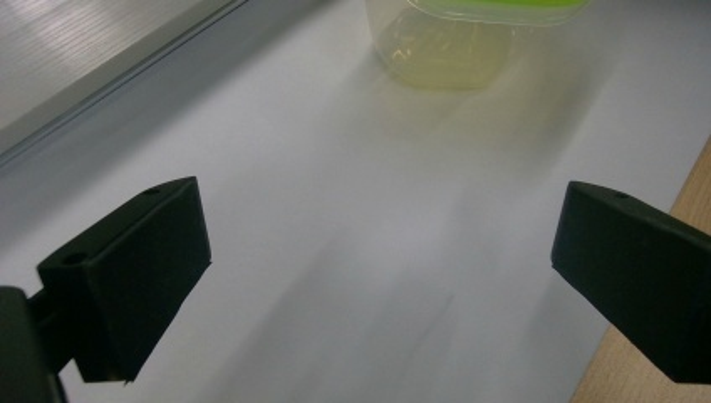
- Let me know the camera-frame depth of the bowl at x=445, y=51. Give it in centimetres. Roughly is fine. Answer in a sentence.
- Relative to the camera, the bowl at x=445, y=51 sits at a depth of 19 centimetres.
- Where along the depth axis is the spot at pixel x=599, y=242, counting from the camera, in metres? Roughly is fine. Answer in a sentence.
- The spot at pixel x=599, y=242 is at a depth of 0.08 metres.
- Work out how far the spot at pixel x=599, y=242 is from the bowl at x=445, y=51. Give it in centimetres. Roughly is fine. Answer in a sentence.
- The 3D distance between the spot at pixel x=599, y=242 and the bowl at x=445, y=51 comes to 14 centimetres.
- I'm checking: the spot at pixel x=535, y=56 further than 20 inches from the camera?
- No.
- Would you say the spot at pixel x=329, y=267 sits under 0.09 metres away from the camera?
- No.
